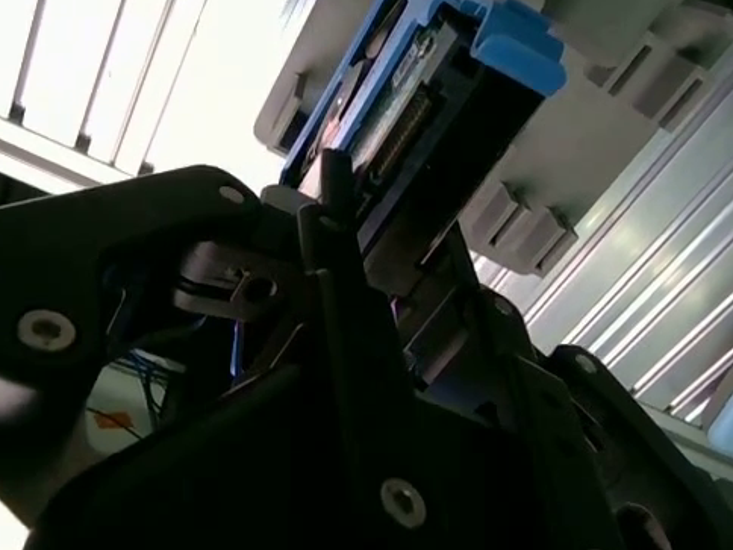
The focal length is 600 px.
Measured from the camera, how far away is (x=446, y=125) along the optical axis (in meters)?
0.12

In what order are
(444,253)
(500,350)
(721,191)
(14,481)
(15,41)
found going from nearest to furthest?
1. (14,481)
2. (500,350)
3. (444,253)
4. (15,41)
5. (721,191)

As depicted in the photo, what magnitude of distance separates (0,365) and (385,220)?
8.7 centimetres

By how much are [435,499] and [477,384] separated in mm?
43

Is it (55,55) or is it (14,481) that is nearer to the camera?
(14,481)

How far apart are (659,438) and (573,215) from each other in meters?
0.29

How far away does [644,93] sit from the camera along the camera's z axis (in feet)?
1.10

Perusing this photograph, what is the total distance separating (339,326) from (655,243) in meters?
0.37

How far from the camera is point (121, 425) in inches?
55.89

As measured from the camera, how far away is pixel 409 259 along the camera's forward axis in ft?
0.45

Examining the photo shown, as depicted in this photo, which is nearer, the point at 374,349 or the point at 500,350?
the point at 374,349

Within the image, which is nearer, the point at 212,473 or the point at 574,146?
the point at 212,473

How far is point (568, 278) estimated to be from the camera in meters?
0.42

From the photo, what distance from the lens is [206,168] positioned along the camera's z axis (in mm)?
113

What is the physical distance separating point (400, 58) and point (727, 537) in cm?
12.0

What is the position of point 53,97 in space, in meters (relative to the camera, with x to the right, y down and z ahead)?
(-0.181, -0.103, 0.334)

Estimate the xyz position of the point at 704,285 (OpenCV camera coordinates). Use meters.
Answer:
(0.235, 0.007, 0.426)

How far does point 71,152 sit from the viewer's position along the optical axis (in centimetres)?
35.1

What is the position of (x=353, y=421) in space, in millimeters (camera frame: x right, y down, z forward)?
(-2, 18, 75)

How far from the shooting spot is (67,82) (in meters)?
0.33

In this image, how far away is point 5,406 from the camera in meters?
0.07

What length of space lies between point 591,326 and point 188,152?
0.997ft

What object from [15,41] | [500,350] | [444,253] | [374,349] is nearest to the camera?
[374,349]
